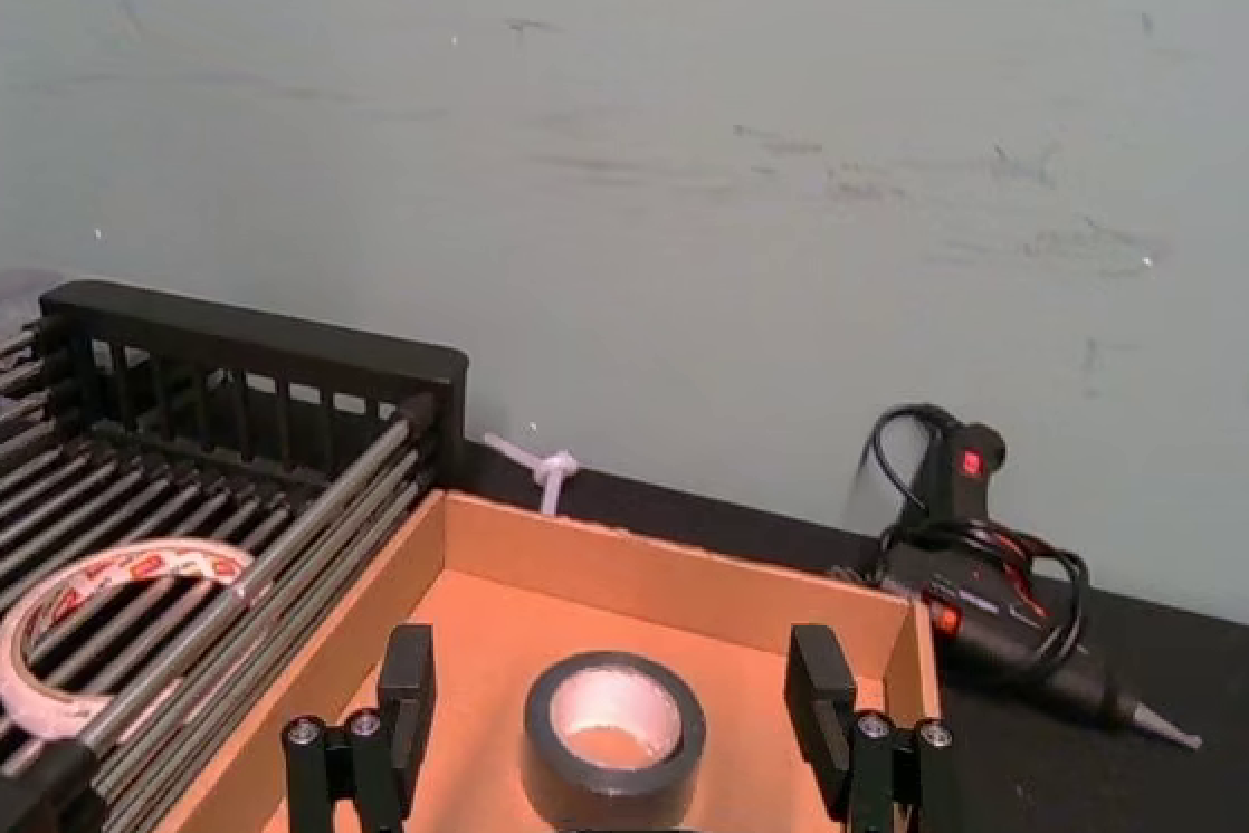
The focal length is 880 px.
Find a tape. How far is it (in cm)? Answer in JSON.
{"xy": [613, 722], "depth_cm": 31.0}
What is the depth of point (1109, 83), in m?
0.337
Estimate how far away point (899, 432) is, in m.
0.422
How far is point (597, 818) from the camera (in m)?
0.262
